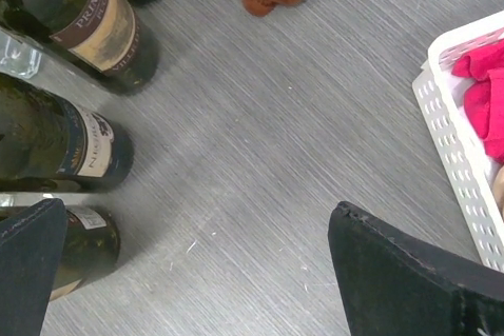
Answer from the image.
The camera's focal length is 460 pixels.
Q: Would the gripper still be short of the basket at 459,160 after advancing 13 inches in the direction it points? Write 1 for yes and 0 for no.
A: 0
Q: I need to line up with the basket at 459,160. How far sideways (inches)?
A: right 8.0 inches
